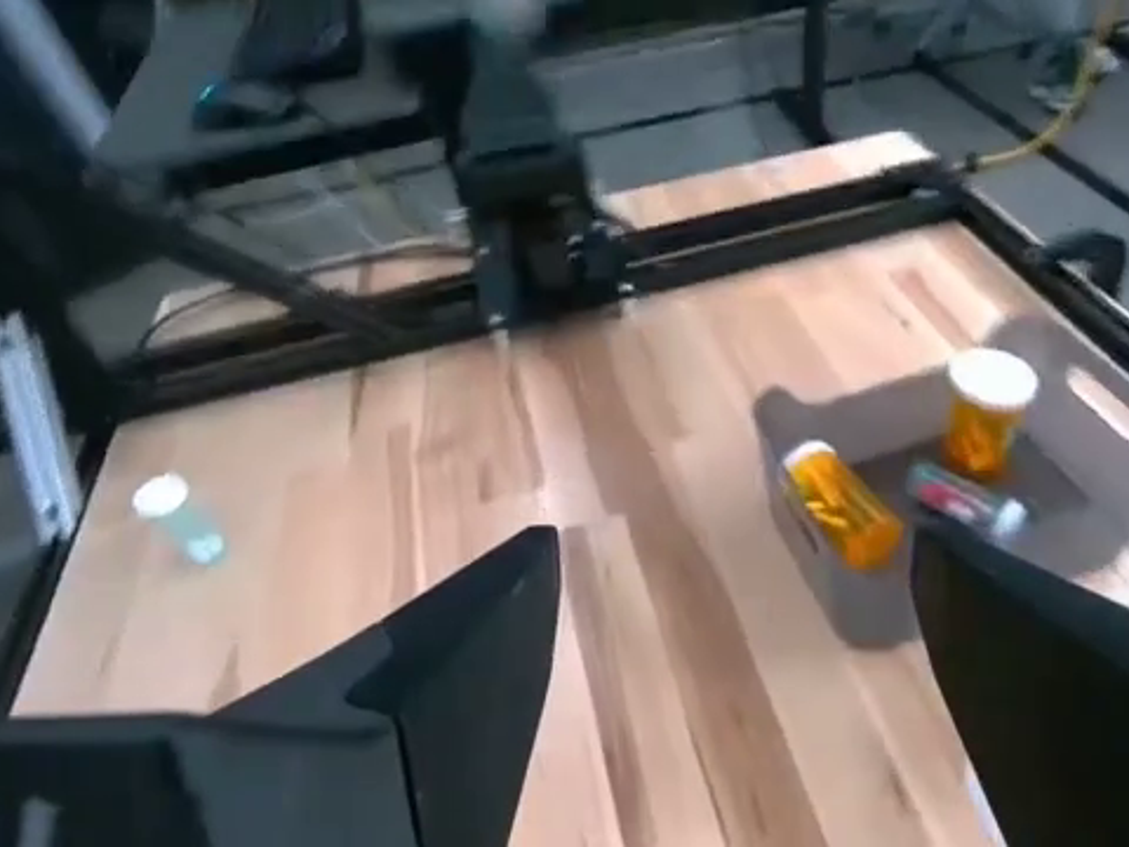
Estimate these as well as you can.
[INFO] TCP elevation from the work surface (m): 0.29
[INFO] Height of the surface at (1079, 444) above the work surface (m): 0.03
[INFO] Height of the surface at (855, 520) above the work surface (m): 0.04
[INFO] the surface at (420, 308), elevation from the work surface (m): 0.02
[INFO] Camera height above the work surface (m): 0.38
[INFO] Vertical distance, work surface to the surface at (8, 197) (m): 0.18
